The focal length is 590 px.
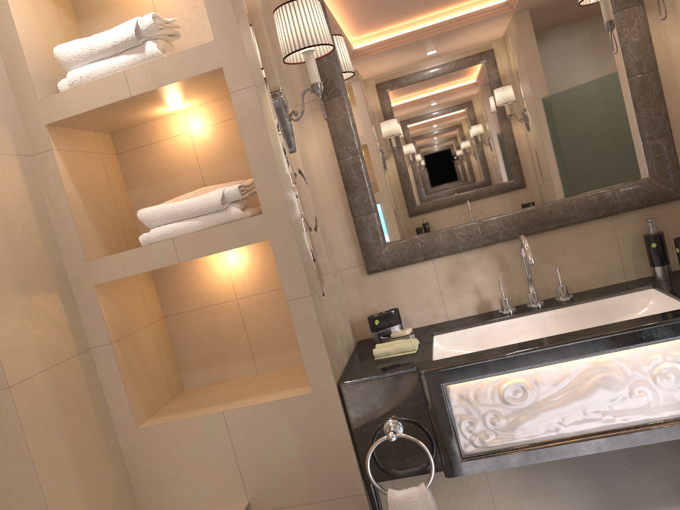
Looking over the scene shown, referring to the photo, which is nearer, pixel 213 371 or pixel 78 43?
pixel 78 43

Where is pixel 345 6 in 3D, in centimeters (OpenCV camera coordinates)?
(2, -89, 211)

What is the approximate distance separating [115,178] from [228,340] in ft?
2.40

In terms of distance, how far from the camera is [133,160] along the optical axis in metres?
2.20

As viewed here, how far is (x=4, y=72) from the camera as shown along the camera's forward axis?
183cm

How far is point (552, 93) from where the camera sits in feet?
6.68

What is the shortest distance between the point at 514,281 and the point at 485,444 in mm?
667

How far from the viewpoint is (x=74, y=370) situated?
1.81 m

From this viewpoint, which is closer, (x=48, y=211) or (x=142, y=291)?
(x=48, y=211)

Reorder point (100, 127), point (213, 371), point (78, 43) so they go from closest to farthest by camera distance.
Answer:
1. point (78, 43)
2. point (100, 127)
3. point (213, 371)

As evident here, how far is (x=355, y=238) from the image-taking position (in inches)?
87.7

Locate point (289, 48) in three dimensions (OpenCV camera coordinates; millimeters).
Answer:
(-160, -649, 1853)

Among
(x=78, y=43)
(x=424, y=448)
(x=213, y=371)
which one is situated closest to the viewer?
(x=424, y=448)

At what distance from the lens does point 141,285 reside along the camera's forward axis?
2157mm

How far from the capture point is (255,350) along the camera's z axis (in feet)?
7.28

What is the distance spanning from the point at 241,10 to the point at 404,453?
1428 mm

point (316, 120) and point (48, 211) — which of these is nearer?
point (48, 211)

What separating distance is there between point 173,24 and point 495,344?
151 centimetres

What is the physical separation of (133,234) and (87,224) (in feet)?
0.89

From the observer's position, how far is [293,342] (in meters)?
2.19

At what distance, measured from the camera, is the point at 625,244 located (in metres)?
2.08

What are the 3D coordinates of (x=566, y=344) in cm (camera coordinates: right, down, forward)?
(62, 25, 162)

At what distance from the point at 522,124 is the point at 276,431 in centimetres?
133
